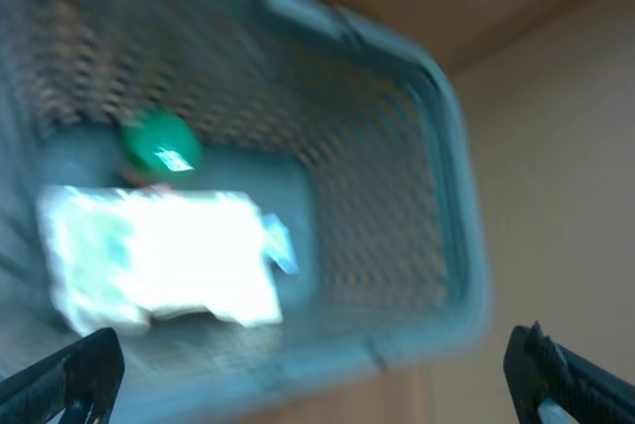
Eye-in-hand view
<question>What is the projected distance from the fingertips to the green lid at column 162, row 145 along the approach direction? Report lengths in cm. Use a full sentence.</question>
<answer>The remaining forward travel before the fingers are even with the green lid at column 162, row 145 is 30.4 cm.</answer>
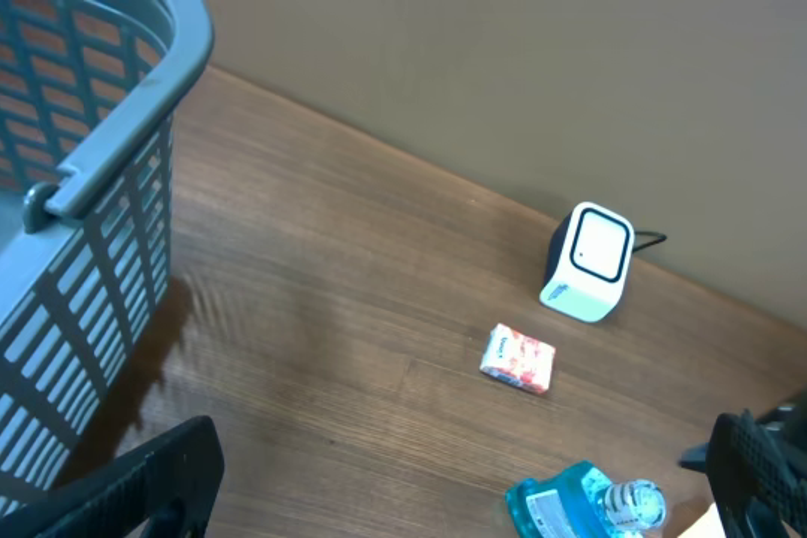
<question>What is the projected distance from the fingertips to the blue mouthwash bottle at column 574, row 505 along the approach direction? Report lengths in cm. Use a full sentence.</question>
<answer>The remaining forward travel before the fingers are even with the blue mouthwash bottle at column 574, row 505 is 17.8 cm.</answer>
